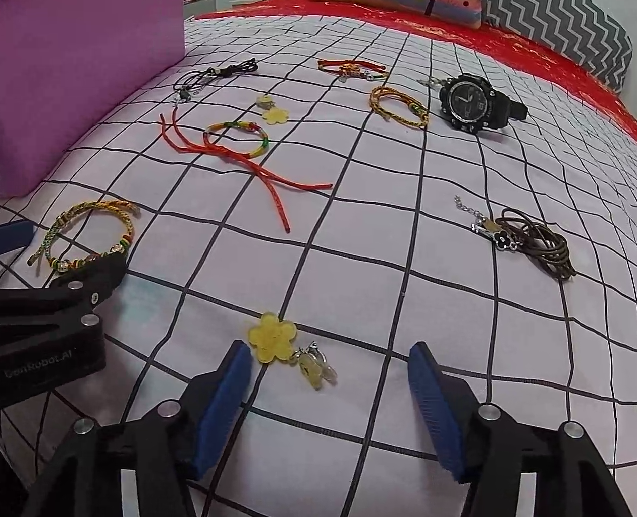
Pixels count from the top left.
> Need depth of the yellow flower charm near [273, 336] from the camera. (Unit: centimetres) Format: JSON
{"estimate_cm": 11.6}
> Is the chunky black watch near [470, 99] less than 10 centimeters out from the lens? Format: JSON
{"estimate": false}
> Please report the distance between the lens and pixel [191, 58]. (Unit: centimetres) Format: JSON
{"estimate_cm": 32.2}
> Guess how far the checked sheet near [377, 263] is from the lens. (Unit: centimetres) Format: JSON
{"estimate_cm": 13.8}
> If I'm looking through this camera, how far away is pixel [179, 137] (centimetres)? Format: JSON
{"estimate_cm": 19.6}
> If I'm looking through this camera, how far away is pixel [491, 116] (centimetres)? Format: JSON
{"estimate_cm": 21.3}
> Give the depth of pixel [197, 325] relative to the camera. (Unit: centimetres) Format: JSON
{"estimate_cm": 11.8}
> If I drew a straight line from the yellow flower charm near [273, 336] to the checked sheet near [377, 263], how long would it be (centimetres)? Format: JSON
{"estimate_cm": 5.7}
